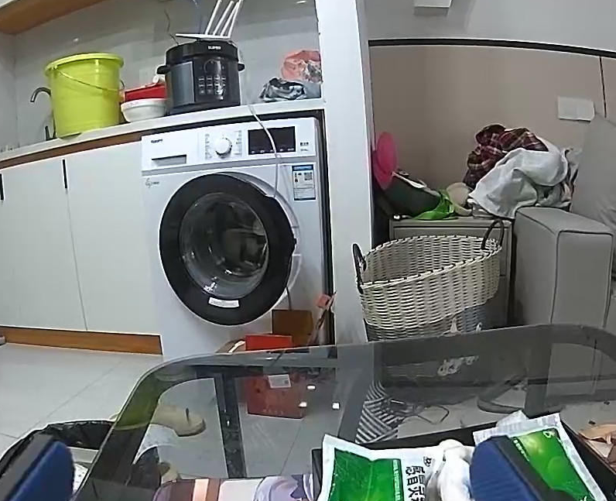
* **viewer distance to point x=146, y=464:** 1.3 feet
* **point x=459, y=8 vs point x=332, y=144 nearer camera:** point x=332, y=144
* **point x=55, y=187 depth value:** 5.6 feet
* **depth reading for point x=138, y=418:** 1.6 feet
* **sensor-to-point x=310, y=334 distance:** 4.6 feet
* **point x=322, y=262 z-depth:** 4.9 feet
